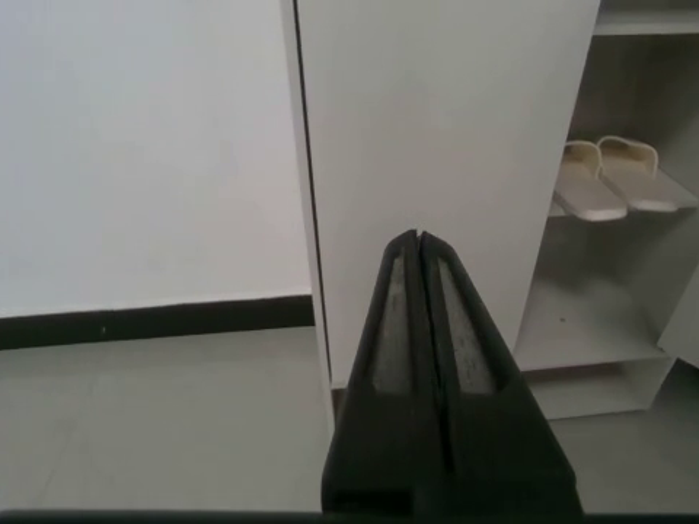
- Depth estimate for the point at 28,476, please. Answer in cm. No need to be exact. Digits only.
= 71
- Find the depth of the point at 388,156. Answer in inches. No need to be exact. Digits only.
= 16
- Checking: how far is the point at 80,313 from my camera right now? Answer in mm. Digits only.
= 838
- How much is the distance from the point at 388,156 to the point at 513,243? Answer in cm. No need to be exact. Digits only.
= 17
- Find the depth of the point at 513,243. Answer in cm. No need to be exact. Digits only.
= 49
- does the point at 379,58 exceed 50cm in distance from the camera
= No
